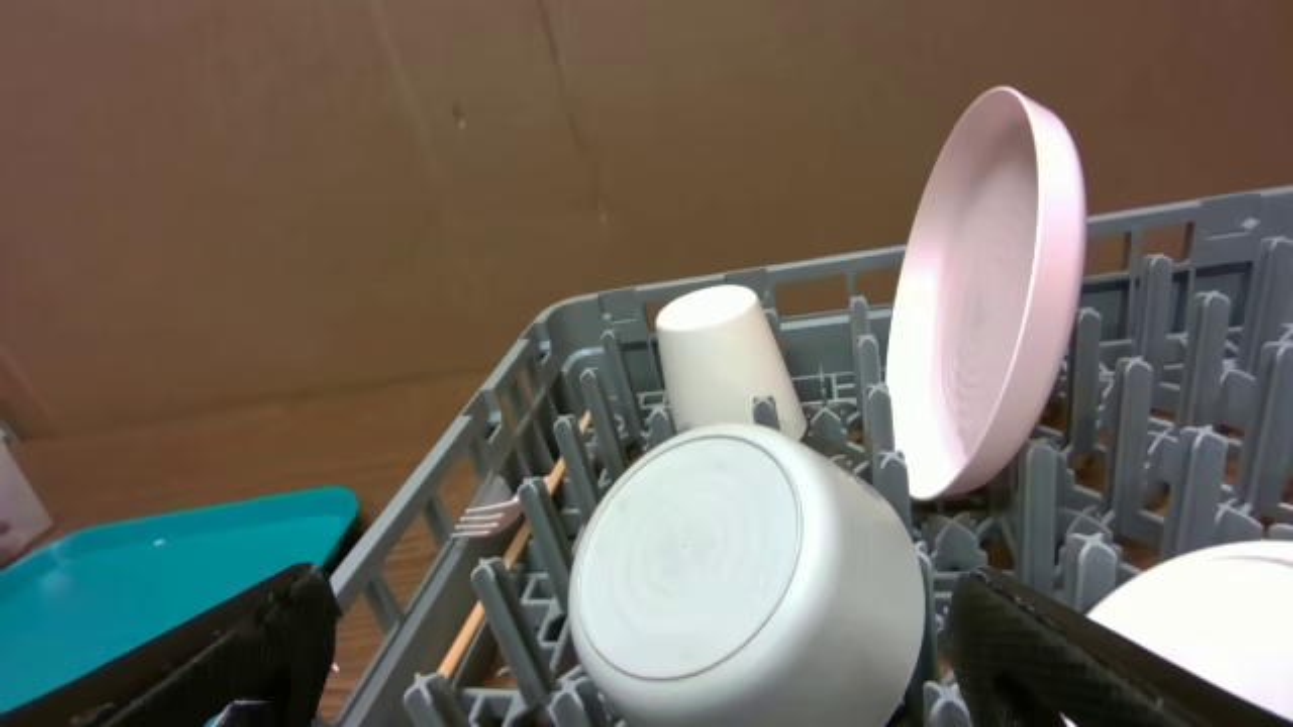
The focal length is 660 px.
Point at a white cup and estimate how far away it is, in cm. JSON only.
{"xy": [720, 354], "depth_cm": 33.5}
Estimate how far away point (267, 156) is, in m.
0.62
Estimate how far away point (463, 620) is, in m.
0.31
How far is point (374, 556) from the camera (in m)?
0.27
